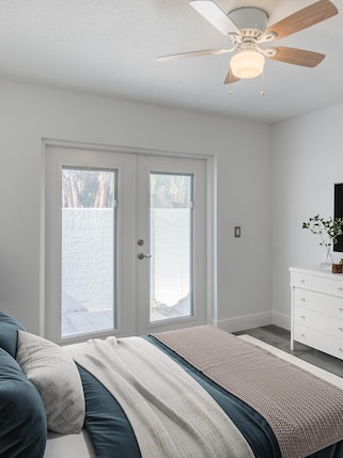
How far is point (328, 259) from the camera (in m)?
3.81
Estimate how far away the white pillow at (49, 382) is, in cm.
141.4
